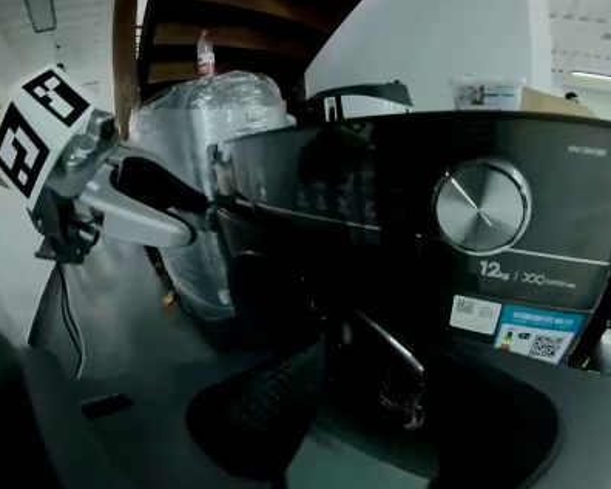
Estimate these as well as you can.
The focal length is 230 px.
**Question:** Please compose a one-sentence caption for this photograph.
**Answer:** A gripper-mounted camera views the dark control panel of an appliance, with a plastic-wrapped object and a second device bearing black-and-white markers nearby.

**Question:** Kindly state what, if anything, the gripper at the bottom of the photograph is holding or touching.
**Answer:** The gripper at the bottom of the photograph does not appear to be holding anything, although the dark area between its fingers is difficult to discern.

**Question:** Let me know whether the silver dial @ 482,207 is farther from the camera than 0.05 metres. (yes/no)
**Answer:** yes

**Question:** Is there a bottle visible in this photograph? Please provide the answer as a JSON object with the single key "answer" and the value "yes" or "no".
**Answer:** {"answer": "yes"}

